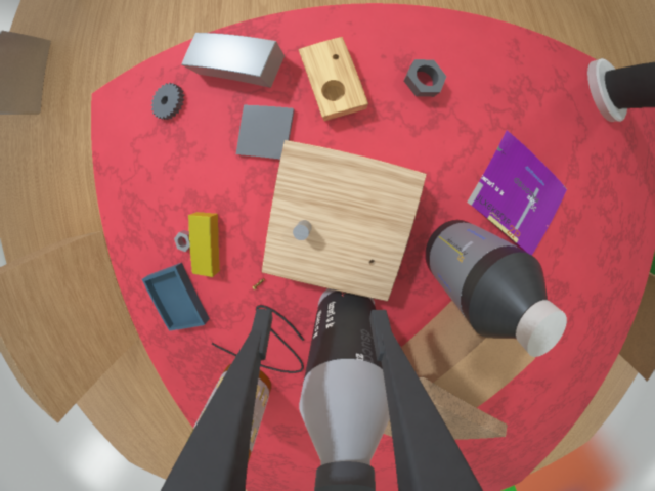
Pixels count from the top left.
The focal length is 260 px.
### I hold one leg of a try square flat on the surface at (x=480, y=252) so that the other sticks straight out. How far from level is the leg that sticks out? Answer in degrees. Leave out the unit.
0

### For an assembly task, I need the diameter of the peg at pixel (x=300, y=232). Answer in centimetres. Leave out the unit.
1.2

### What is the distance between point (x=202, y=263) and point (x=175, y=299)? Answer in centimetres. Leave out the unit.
8.3

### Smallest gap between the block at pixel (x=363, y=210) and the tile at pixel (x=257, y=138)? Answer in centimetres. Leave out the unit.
0.5

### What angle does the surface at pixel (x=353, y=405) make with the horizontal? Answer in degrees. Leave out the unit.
66

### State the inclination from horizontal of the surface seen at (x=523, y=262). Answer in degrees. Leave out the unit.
56

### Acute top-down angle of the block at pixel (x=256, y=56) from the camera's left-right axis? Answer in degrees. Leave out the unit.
20

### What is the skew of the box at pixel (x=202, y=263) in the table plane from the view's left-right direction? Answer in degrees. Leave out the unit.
84

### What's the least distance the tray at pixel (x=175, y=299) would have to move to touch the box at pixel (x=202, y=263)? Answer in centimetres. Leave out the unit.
2.2

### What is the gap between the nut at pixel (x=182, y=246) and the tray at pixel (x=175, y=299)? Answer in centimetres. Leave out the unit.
2.0

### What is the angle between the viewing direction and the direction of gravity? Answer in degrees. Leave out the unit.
17

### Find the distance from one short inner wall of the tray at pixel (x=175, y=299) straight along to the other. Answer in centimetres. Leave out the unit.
6.8

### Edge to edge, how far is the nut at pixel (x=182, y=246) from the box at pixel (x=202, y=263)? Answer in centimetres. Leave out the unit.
0.4

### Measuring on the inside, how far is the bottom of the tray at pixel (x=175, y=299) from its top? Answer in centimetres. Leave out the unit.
1.1

